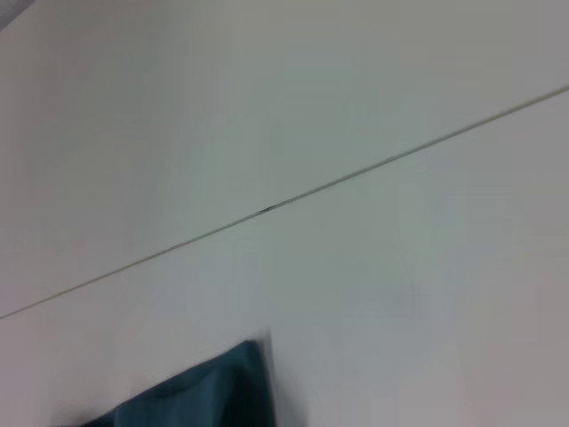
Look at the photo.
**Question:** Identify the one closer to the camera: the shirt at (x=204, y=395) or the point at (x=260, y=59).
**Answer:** the shirt at (x=204, y=395)

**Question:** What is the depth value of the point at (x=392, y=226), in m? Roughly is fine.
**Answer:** approx. 0.38 m

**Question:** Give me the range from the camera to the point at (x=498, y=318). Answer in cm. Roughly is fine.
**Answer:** approx. 31 cm

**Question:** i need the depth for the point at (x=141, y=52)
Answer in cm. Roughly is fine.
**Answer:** approx. 68 cm

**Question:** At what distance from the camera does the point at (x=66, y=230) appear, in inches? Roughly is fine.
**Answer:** approx. 25 in

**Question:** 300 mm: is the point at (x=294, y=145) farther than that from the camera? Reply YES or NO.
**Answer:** YES

